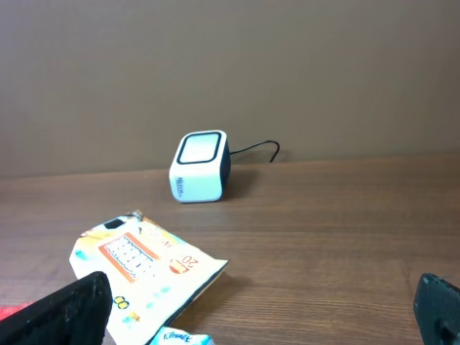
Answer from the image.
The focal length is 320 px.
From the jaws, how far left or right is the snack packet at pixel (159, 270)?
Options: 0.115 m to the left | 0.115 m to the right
0.115 m to the left
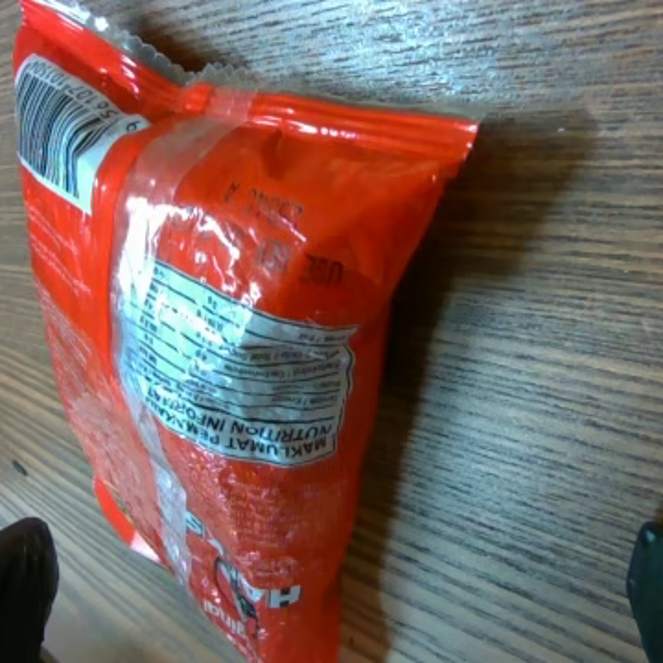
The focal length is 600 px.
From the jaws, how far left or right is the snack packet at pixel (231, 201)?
0.016 m to the left.
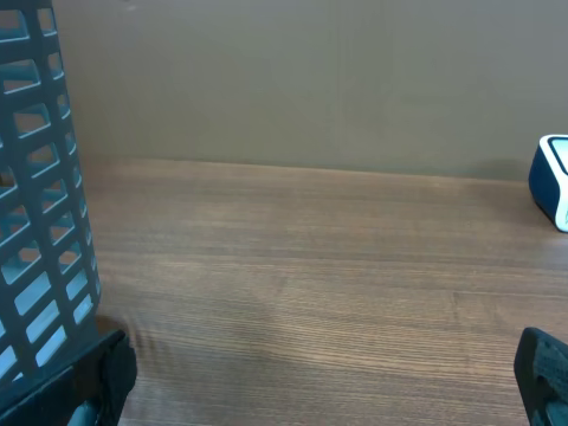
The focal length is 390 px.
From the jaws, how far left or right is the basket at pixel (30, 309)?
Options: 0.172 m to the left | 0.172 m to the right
0.172 m to the left
